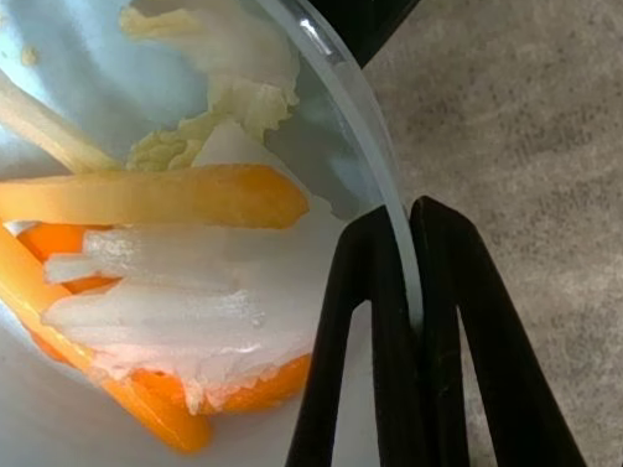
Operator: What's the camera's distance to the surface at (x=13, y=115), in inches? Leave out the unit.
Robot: 5.5
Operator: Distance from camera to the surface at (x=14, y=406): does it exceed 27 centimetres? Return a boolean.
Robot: False
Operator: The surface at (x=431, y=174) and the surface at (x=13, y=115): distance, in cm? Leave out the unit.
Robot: 60.5
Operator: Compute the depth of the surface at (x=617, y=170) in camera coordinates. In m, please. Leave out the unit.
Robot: 0.710
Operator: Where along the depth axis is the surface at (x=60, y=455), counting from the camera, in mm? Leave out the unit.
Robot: 157
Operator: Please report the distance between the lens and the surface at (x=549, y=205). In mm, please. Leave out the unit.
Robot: 727
